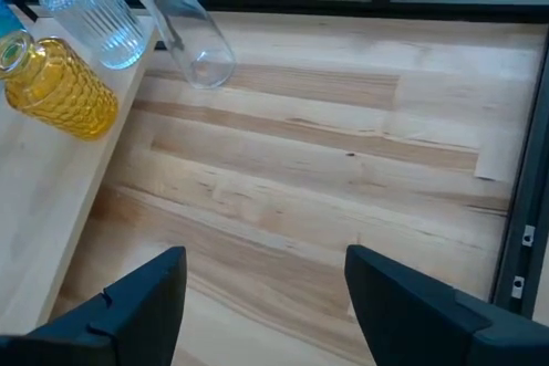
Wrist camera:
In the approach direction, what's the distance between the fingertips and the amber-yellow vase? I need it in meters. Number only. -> 0.215
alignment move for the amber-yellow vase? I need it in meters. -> left 0.162 and up 0.035
